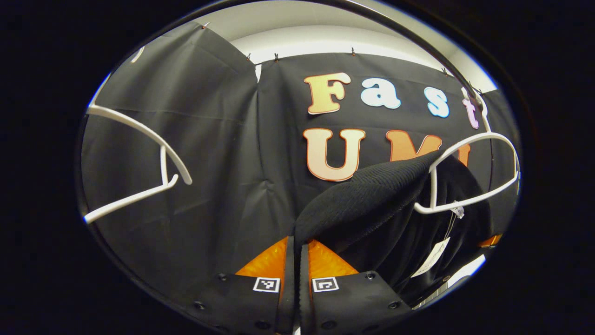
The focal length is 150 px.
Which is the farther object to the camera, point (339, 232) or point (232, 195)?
point (232, 195)

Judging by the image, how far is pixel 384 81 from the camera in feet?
2.039

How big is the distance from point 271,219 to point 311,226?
806 mm

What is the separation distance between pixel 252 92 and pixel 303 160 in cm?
61.4

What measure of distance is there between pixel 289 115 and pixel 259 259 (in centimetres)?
84.7

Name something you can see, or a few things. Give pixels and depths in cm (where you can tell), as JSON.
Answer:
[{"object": "hanger", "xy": [469, 172]}, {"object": "paper tags", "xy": [436, 257]}, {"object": "black knit garment", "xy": [367, 200], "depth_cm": 11.6}, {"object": "rail", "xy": [418, 42]}]

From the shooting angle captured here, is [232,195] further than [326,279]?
Yes

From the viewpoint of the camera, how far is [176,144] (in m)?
0.380

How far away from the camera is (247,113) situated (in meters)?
0.788

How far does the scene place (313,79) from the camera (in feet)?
2.530

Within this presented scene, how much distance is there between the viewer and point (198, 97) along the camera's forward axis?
0.451 m

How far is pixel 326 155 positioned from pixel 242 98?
0.611m

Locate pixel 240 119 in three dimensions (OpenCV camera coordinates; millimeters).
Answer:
(-308, -299, 728)

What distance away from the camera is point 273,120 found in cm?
85.2

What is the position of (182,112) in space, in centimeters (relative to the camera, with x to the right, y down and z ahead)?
(-41.8, -23.1, 38.9)

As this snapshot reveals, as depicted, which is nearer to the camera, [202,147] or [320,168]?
[202,147]

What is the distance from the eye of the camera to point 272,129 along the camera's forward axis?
85.8cm

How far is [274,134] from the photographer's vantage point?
858 millimetres
